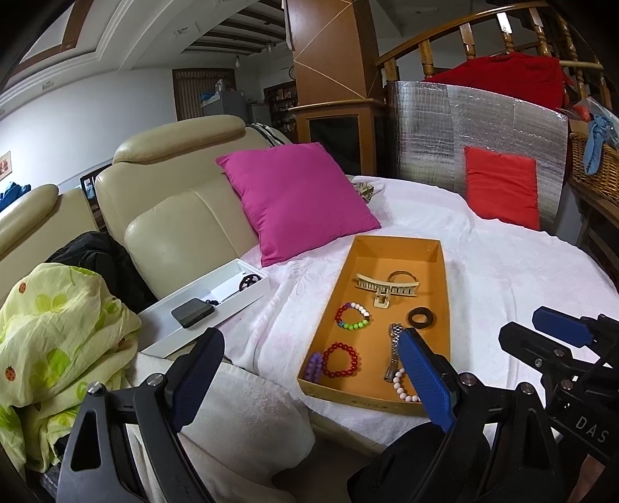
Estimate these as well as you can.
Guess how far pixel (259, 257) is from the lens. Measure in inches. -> 24.8 inches.
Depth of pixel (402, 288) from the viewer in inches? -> 17.0 inches.
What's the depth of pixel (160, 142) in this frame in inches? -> 21.8 inches.
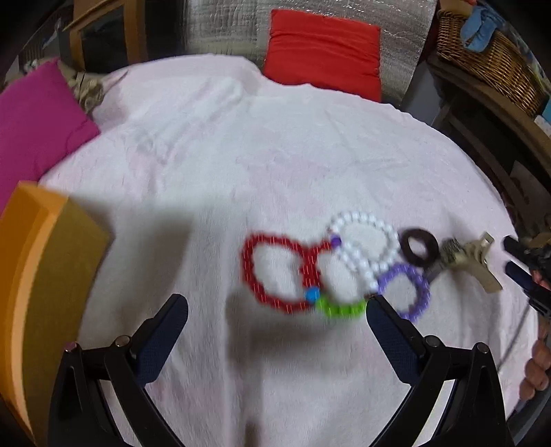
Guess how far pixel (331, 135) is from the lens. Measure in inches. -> 10.7 inches.
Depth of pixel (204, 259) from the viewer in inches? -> 6.2 inches.
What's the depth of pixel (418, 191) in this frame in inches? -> 8.8 inches.
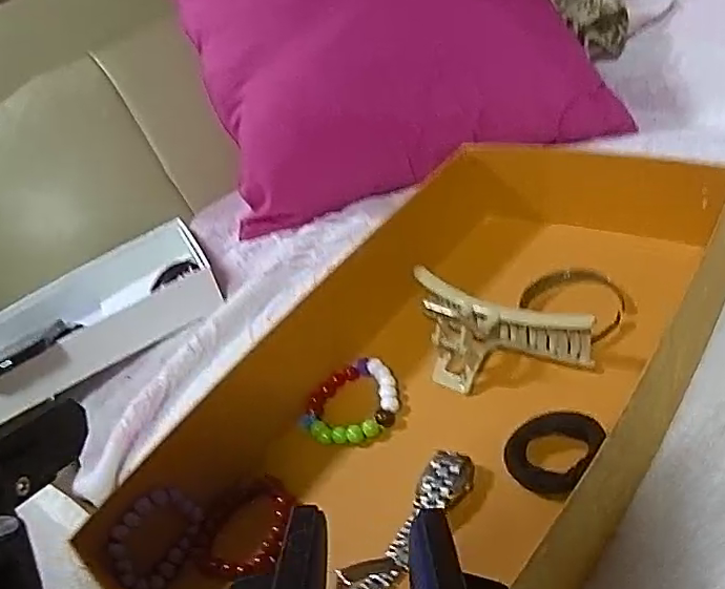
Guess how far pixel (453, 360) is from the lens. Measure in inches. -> 13.9 inches.
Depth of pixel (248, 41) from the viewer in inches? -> 22.5 inches.
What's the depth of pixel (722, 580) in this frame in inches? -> 8.3 inches.
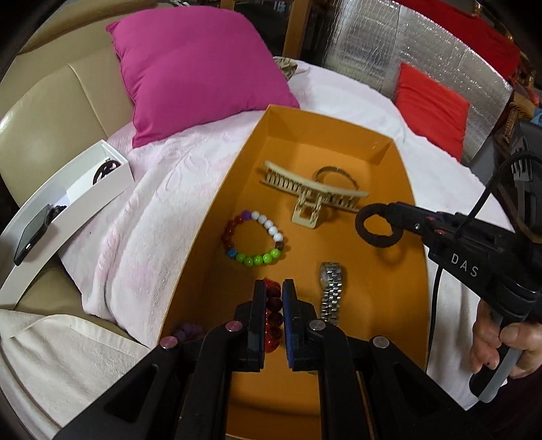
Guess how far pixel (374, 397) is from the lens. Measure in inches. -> 1.7 inches.
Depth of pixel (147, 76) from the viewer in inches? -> 9.0 inches.
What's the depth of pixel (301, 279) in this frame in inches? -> 7.7 inches.
